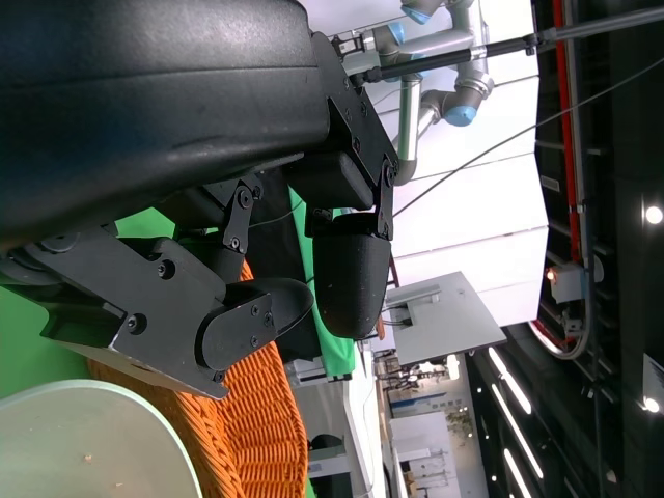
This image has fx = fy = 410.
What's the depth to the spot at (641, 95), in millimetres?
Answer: 2731 millimetres
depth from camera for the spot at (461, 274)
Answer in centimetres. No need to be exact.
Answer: 168 centimetres
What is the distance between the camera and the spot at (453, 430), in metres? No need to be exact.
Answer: 4.79 metres
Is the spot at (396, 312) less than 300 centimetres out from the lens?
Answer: yep
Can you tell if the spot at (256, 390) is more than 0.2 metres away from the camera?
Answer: yep
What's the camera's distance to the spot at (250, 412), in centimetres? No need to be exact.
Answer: 46 centimetres
